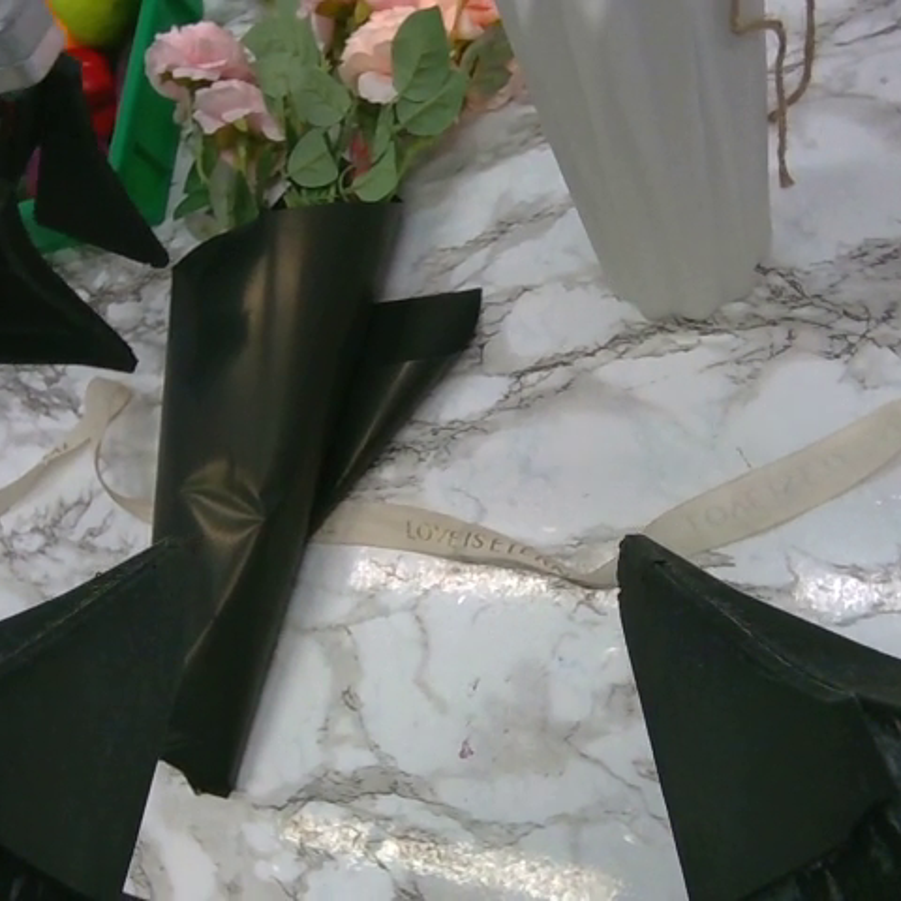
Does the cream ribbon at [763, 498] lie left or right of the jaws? right
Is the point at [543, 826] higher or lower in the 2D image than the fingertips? lower
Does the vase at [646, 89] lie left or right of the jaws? right
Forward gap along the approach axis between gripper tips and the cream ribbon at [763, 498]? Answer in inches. about 4.6 in
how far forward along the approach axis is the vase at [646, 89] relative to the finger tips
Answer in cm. about 15.0 cm
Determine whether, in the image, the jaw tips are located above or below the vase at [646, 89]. below
